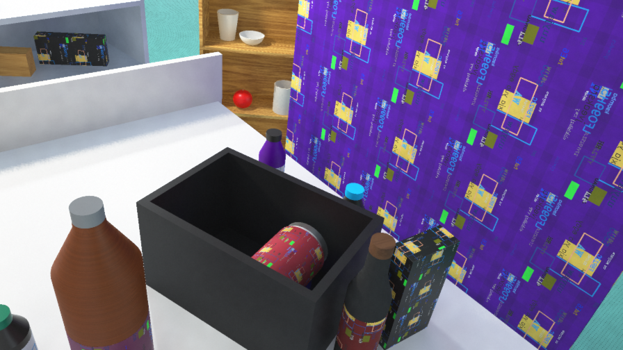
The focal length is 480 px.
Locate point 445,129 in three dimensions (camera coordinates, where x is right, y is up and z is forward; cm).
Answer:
(30.8, 10.5, 110.4)

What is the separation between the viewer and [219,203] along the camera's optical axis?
0.849m

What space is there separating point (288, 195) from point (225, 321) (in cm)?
21.7

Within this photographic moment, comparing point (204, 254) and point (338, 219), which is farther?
point (338, 219)

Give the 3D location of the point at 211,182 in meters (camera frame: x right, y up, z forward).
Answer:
(-0.167, -0.013, 0.803)

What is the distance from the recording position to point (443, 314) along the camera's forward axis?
79.4 cm

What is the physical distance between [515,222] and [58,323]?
0.884m

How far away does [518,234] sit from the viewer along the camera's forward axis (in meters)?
1.038

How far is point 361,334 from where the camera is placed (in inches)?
24.93

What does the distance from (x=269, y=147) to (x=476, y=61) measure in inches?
18.43

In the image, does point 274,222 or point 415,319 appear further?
point 274,222

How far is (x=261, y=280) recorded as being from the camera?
0.605m

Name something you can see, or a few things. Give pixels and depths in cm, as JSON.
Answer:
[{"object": "box", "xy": [416, 282], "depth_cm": 65.5}, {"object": "bottle", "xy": [367, 298], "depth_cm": 60.3}]

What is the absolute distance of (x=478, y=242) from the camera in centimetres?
112.7

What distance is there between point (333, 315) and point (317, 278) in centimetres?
15.6

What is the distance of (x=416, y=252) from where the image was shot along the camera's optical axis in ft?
2.074

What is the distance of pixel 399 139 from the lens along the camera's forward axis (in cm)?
122.3
